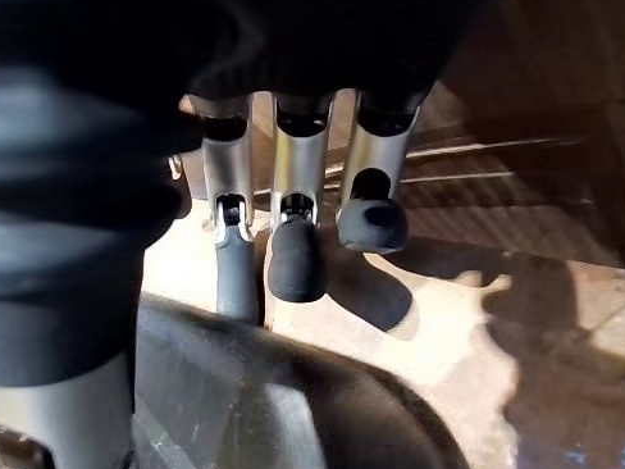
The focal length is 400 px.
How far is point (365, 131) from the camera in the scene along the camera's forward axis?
0.13 m

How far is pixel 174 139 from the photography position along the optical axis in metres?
0.07

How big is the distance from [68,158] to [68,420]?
5.6 centimetres

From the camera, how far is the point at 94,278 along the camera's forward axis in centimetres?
6.3

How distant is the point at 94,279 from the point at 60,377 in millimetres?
23

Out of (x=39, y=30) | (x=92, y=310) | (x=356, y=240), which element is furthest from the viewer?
(x=356, y=240)

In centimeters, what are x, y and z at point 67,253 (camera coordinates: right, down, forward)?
(-3.7, 0.3, 5.8)

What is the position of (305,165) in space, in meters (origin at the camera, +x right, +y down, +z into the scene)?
(-0.003, -0.025, 0.155)

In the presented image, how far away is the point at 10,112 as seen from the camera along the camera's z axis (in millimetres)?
48

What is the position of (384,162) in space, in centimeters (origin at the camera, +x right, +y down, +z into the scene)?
(2.3, -2.3, 13.8)

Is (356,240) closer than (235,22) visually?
No

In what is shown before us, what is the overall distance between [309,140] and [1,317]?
4.29 inches

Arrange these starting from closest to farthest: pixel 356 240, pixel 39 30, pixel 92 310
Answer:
pixel 39 30
pixel 92 310
pixel 356 240

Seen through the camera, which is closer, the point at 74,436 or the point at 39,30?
the point at 39,30

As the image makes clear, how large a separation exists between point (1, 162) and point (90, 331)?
0.110 ft

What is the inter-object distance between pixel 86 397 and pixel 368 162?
10.6 cm

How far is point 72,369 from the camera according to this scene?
7.0cm

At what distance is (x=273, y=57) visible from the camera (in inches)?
3.26

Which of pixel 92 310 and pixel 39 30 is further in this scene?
pixel 92 310

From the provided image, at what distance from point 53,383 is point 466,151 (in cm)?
20.1

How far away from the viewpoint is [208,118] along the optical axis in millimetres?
132

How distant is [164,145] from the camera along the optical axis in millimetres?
66

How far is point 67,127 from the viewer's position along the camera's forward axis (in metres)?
0.05
